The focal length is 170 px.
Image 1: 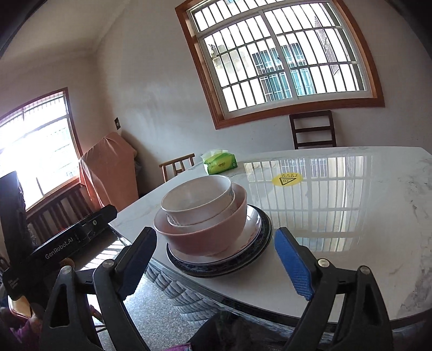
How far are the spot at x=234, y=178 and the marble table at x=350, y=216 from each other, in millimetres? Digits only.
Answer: 432
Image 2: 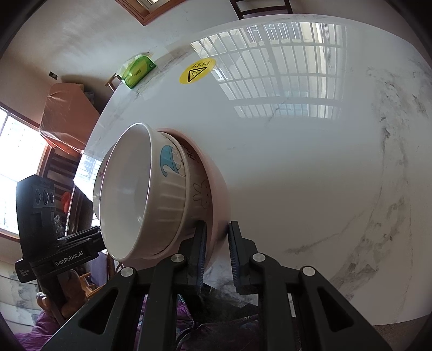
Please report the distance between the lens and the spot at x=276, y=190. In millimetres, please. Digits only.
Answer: 174
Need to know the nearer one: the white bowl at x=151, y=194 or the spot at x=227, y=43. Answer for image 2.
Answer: white bowl at x=151, y=194
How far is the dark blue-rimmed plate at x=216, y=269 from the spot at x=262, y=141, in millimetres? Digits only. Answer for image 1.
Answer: 1287
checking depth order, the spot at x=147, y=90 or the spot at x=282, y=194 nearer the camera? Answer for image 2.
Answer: spot at x=282, y=194
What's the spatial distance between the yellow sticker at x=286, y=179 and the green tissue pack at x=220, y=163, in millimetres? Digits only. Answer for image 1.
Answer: 307
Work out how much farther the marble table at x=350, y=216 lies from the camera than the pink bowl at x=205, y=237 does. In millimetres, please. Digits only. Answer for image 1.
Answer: 44
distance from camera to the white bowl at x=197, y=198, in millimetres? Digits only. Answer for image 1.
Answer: 281
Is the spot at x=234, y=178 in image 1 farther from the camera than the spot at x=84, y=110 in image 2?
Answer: No.
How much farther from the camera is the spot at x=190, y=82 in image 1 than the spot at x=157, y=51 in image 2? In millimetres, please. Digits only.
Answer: 862
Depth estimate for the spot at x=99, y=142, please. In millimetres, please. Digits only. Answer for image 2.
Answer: 487
